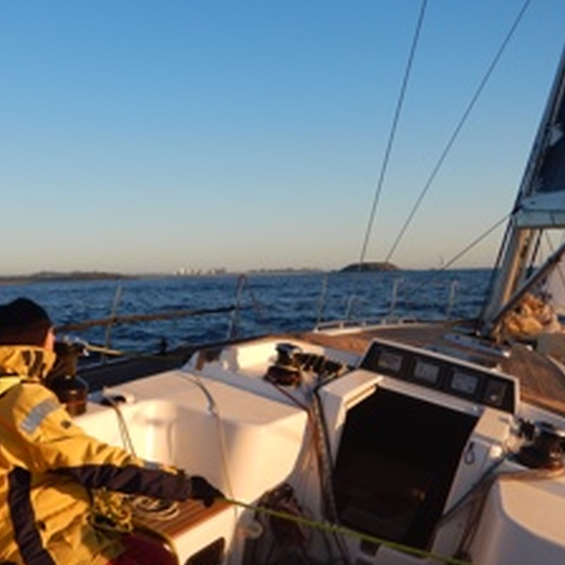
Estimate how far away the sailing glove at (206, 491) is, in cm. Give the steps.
Endpoints: (192, 475), (220, 500)
Physical size: about 11.6 cm
Size in the image = sqrt((220 - 192)^2 + (500 - 475)^2) = 38 px
Focal length: about 700 px
Distance from the camera = focal length * physical size / size in the image = 700 * 11.6 / 38 = 213.7 cm
